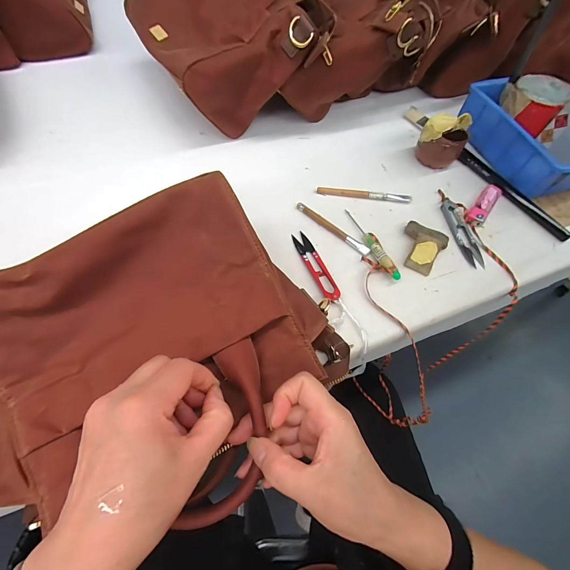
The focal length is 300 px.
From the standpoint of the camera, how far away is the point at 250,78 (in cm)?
37.6

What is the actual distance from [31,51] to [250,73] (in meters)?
0.423

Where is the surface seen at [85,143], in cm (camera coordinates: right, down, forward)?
(-28.1, -19.9, 42.5)

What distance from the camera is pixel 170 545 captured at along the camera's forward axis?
15.11 inches

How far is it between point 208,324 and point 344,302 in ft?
0.504

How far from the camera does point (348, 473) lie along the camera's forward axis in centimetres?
20.1

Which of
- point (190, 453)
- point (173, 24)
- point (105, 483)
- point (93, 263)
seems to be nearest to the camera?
point (105, 483)

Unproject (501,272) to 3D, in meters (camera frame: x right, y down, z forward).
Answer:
(0.259, -0.015, 0.360)

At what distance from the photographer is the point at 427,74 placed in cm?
50.4

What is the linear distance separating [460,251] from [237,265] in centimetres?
28.2

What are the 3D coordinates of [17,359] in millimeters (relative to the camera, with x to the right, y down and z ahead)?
(-205, 57, 231)

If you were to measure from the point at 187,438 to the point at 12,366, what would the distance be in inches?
6.12

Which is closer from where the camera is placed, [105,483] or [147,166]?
[105,483]

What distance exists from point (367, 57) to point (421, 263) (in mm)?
272

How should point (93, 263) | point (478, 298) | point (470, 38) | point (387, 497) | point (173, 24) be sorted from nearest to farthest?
point (387, 497)
point (93, 263)
point (478, 298)
point (173, 24)
point (470, 38)

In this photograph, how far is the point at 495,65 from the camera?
18.91 inches

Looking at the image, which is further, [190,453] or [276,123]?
[276,123]

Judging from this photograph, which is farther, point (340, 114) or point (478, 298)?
point (340, 114)

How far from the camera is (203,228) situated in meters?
0.256

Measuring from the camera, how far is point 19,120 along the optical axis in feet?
1.473

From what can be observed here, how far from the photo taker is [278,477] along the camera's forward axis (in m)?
0.199

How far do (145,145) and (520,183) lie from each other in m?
0.530

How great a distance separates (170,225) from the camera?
25.0 cm
